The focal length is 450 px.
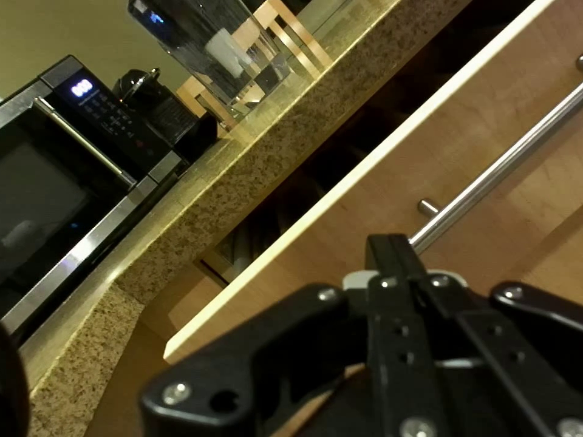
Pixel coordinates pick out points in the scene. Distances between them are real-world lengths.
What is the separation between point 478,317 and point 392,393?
37 mm

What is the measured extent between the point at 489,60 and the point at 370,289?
0.629 ft

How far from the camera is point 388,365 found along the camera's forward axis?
0.09 meters

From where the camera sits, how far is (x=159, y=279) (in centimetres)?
41.8

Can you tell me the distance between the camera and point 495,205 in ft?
0.89

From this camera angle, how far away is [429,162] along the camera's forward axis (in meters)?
0.27

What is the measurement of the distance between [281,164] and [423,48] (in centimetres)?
18.1

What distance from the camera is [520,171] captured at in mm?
267

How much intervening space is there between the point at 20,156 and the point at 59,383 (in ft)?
1.99

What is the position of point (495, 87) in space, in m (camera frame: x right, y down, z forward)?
(0.120, -0.077, 0.257)

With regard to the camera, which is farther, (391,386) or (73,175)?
(73,175)

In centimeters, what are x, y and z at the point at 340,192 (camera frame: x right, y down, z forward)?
(3.0, -1.5, 26.5)

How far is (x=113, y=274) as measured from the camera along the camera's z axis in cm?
45.3

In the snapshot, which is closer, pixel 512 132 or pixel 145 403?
pixel 145 403

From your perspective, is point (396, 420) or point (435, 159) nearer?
point (396, 420)

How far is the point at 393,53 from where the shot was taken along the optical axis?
38.2 cm

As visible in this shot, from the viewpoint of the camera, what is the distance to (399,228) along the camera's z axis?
0.28m
